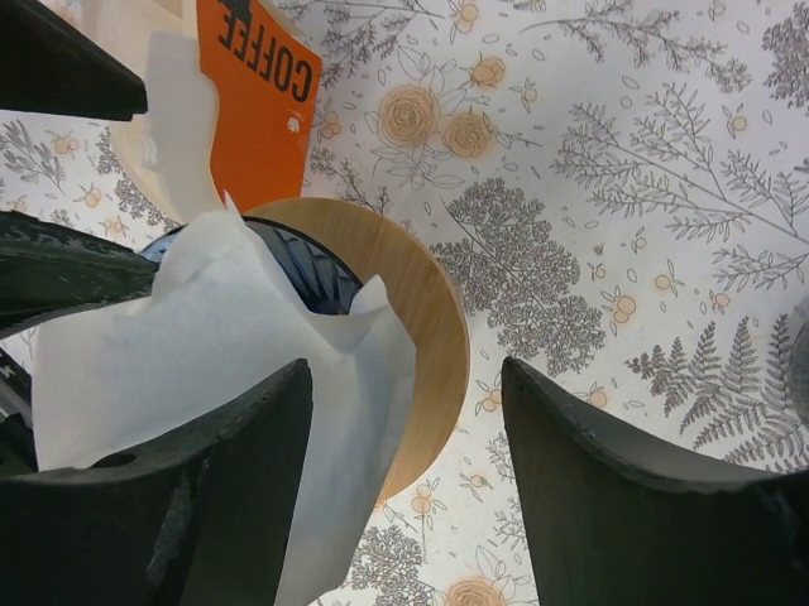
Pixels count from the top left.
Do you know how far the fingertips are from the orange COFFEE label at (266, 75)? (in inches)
about 8.4 in

